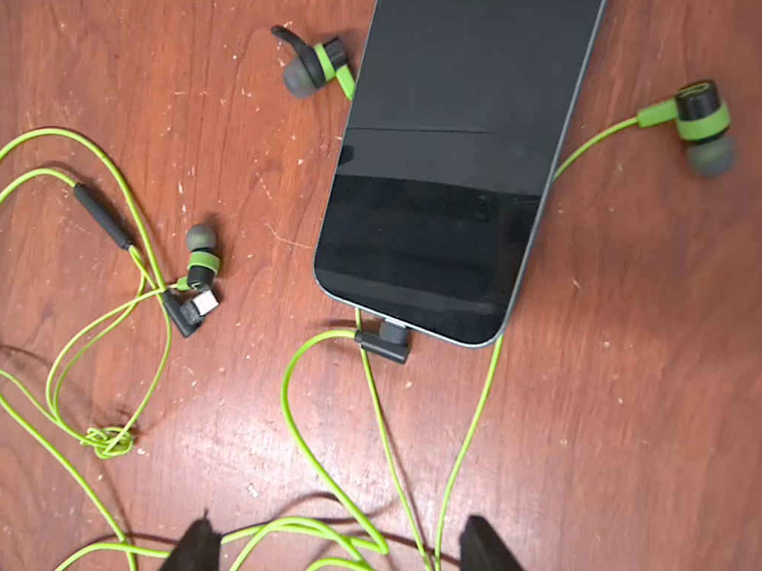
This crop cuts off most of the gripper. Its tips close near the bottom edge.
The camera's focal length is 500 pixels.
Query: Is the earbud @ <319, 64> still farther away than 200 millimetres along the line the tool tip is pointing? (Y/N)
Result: N
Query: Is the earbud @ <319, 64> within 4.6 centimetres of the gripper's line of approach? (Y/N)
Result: N
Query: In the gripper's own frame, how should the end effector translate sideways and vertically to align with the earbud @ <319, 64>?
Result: 10 millimetres left, 67 millimetres up
